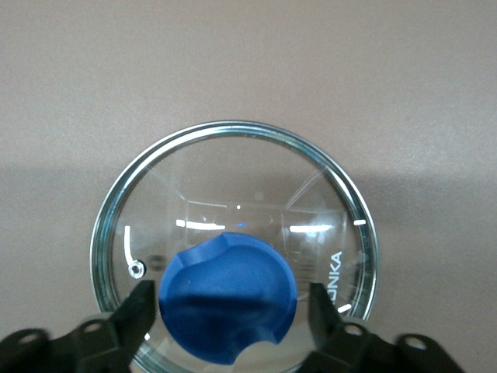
Across and up/down, how far is the lid near [247, 178] from where the TCP is pointing?
a: 8 millimeters right, 67 millimeters down
b: 8 millimeters right, 67 millimeters up

b

Estimate how much forward motion is left before the fingertips come level with the lid near [247, 178].
a: 12 millimeters
b: 25 millimeters
c: 54 millimeters

b

how far r the fingers from the blue knob near [228, 289]
a: 87 millimeters
b: 58 millimeters
c: 38 millimeters
d: 25 millimeters

c

